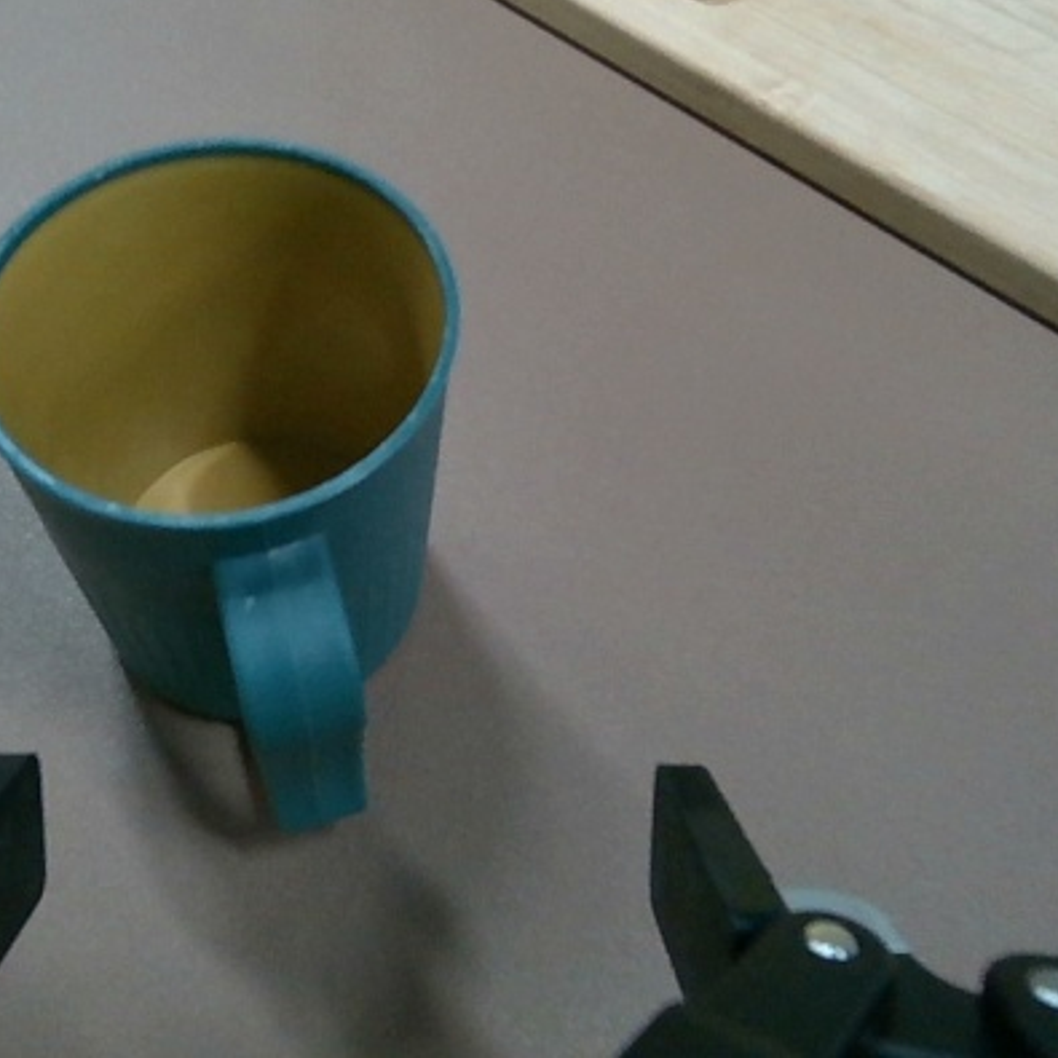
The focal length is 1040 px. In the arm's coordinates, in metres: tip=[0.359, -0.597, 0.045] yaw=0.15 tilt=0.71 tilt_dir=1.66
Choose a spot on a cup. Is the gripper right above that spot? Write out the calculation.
Cup: at (207, 336)
Spot straight below the gripper: (355, 893)
Gap right in the picture ≈ -0.034 m
Gap up in the picture ≈ 0.105 m
Picture right, in the arm's axes = (cos(yaw), sin(yaw)) = (cos(0.15), sin(0.15)) = (0.989, 0.149)
Picture up, in the arm's axes = (-sin(yaw), cos(yaw)) = (-0.149, 0.989)
Move = gap right × picture right + gap up × picture up = -0.034 × (0.989, 0.149) + 0.105 × (-0.149, 0.989) = (-0.049, 0.099) m
Target = tip + move = (0.359, -0.597) + (-0.049, 0.099) = (0.310, -0.498) m
Distance to move = √((-0.049)² + 0.099²) = 0.110 m
Lined up (within 0.02 m)? 0.110 ≥ 0.02, so no
